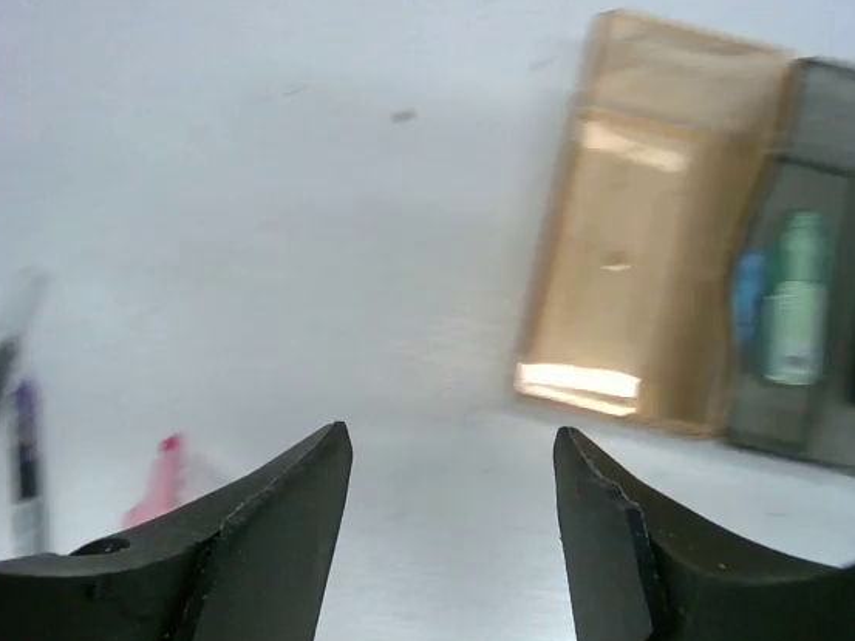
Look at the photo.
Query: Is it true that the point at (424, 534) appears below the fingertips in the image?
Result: Yes.
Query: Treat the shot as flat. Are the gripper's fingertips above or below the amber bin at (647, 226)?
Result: Below.
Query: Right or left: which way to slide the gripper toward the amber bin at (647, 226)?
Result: Right.
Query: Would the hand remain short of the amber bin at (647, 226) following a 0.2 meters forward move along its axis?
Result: No.
